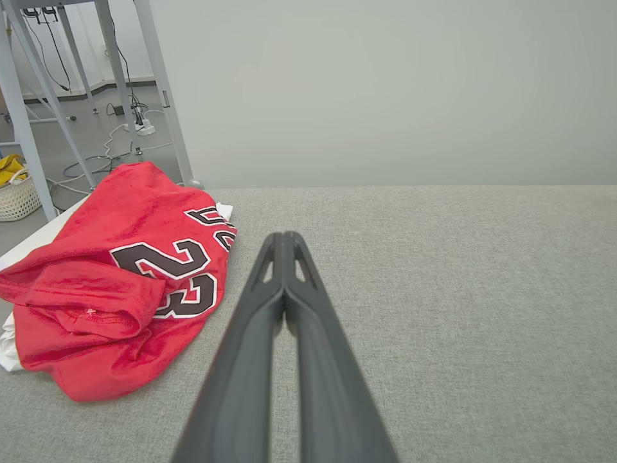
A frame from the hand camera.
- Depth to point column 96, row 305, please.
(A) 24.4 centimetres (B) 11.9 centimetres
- A
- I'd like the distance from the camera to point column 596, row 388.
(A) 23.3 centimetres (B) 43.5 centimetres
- A
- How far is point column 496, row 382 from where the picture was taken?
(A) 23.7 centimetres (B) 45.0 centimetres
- A
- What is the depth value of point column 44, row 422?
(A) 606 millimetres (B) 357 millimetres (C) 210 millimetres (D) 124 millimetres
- C
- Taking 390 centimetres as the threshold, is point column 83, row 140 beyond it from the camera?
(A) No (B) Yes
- A
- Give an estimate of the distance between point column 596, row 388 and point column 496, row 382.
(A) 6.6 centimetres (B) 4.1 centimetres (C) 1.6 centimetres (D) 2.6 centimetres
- A
